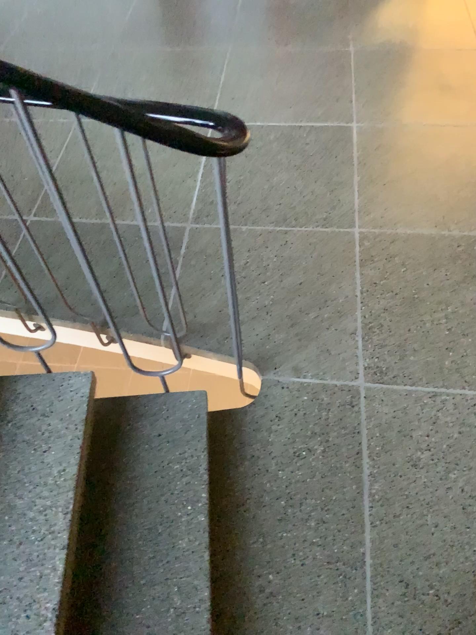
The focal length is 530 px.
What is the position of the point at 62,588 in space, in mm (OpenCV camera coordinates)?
(-407, 643, 1222)

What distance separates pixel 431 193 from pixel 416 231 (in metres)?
0.23

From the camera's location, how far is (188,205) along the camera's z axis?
7.23 feet

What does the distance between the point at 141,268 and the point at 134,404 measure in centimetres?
47

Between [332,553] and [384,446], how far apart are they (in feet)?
1.12

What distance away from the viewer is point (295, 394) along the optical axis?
1654mm

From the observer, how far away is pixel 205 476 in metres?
1.42

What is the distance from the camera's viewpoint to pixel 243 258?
203 centimetres

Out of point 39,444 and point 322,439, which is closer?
point 39,444

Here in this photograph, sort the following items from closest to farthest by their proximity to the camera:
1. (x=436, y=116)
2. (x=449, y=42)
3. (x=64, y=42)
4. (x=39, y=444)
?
1. (x=39, y=444)
2. (x=436, y=116)
3. (x=449, y=42)
4. (x=64, y=42)

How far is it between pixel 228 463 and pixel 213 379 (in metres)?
0.25

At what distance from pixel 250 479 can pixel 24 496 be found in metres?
0.61

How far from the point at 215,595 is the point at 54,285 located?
1.10 meters

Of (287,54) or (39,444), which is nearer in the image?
(39,444)

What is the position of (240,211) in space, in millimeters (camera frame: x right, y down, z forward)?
(15, -416, 2184)

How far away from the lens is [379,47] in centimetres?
288

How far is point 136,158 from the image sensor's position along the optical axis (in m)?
1.87

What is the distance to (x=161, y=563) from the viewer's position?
1.25 meters

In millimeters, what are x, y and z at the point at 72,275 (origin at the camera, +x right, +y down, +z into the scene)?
(-568, -123, 1810)

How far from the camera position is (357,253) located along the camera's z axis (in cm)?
201

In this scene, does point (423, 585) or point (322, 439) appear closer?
point (423, 585)

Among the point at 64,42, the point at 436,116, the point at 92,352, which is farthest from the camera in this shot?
the point at 64,42

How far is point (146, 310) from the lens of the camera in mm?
1755
